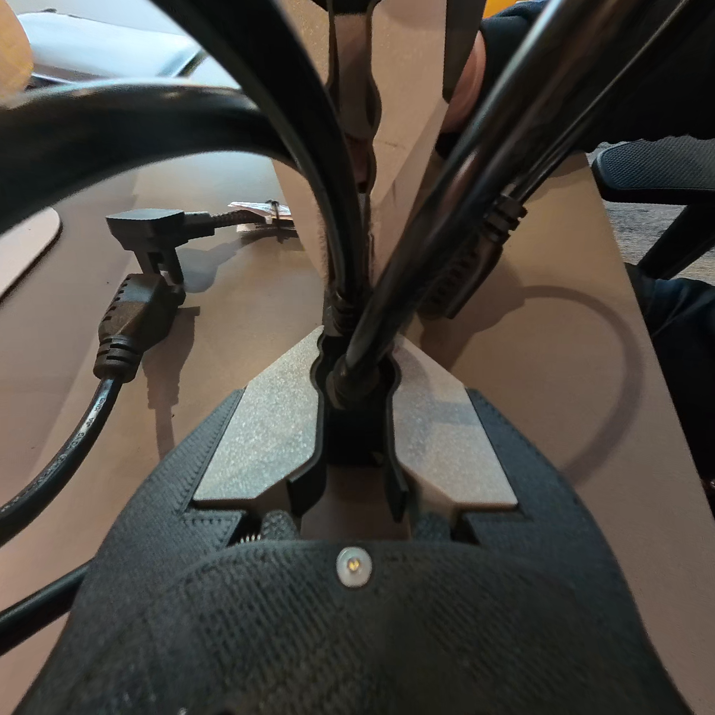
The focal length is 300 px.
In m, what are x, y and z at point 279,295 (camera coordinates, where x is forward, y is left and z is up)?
(0.198, 0.051, 0.041)

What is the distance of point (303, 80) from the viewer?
0.043 m

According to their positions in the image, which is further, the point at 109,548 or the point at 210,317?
the point at 210,317

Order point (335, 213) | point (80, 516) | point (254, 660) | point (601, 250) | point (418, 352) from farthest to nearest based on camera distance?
point (601, 250) > point (80, 516) > point (418, 352) > point (335, 213) > point (254, 660)

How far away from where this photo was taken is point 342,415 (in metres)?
0.115

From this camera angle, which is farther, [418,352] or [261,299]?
[261,299]

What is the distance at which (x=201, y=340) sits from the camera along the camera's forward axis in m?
0.186

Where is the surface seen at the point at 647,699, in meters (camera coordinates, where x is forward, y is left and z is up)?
(0.040, -0.039, -0.046)

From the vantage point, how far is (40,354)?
18.5 cm

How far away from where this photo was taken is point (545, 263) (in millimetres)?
200

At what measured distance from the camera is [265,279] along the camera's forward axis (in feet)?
0.665

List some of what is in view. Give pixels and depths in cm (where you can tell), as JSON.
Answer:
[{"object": "flat angled plug", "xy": [151, 228], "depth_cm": 16.8}, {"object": "chair", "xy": [657, 174], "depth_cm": 29.3}, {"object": "grey table", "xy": [542, 387], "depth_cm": 16.7}, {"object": "thick black cord", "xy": [464, 186]}]

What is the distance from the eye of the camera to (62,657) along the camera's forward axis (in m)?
0.043

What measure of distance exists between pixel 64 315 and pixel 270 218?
0.149 meters

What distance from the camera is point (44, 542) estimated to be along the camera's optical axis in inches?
5.69

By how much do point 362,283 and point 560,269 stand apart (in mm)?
173

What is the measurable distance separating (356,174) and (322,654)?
0.190 meters
